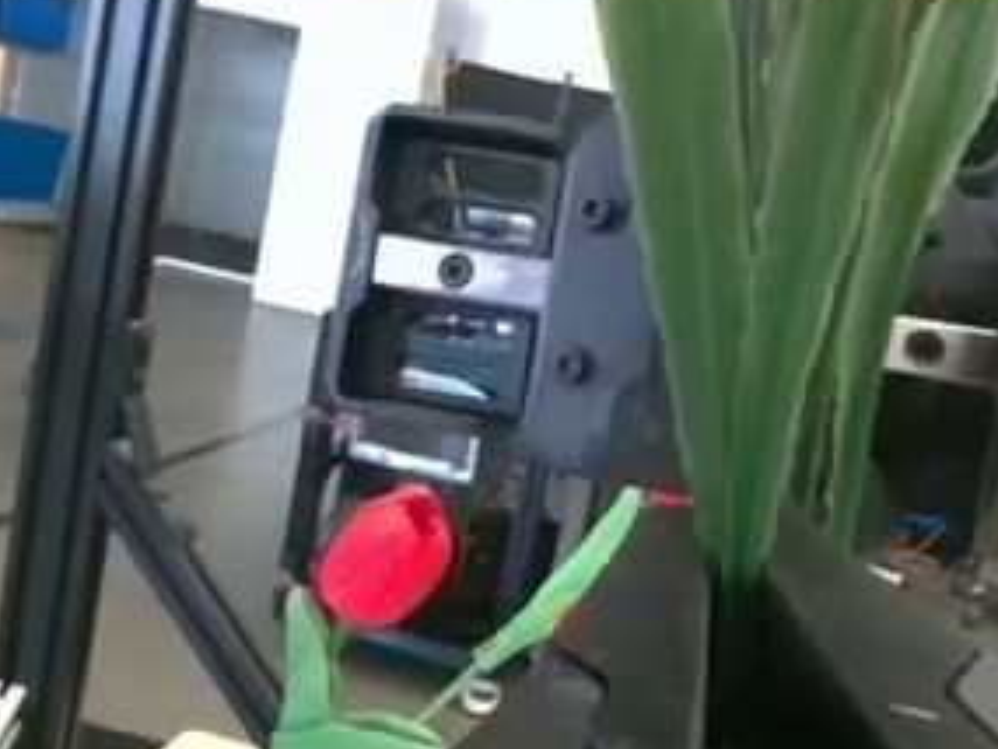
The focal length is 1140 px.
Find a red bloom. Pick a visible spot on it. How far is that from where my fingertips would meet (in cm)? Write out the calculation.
Where the fingertips would meet: pixel (724, 552), depth ~ 10.9 cm
Red bloom: pixel (386, 561), depth ~ 31.8 cm
Ahead = object depth - fingertip depth = 31.8 - 10.9 = 20.9 cm
Right of the fingertips ~ -7.5 cm
Down from the fingertips ~ 3.8 cm
Straight-line distance = sqrt(ahead**2 + right**2 + down**2) = sqrt(20.9**2 + (-7.5)**2 + 3.8**2) = 22.5 cm
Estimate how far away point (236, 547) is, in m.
3.205
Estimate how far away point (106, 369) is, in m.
0.521
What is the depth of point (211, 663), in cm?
53.5
